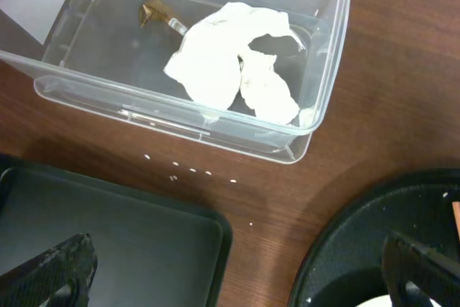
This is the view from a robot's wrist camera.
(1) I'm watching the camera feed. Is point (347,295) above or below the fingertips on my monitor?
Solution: below
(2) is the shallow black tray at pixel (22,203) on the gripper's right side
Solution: no
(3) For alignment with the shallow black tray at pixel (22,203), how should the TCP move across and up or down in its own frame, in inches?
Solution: left by 9.2 in and down by 4.9 in
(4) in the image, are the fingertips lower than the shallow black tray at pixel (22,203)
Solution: yes
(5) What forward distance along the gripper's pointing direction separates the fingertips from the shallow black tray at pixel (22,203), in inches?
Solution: approximately 7.2 in
